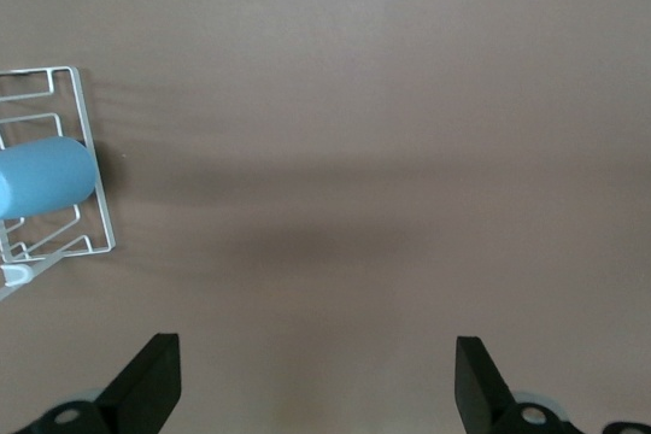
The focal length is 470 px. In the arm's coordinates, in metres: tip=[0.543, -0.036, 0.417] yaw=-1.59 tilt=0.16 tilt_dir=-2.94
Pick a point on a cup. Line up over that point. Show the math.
Cup: pixel (27, 180)
Spot straight below the gripper: (329, 136)
Error right in the picture ≈ -0.276 m
Error up in the picture ≈ -0.008 m
Picture right, in the arm's axes = (cos(yaw), sin(yaw)) = (cos(-1.59), sin(-1.59)) = (-0.019, -1.000)
Picture up, in the arm's axes = (-sin(yaw), cos(yaw)) = (1.000, -0.019)
Move = error right × picture right + error up × picture up = -0.276 × (-0.019, -1.000) + (-0.008) × (1.000, -0.019) = (-0.003, 0.276) m
Target = tip + move = (0.543, -0.036) + (-0.003, 0.276) = (0.540, 0.240) m
Length of the move = √((-0.003)² + 0.276²) = 0.276 m
Lined up before the move (within 0.02 m)? 0.276 ≥ 0.02, so no
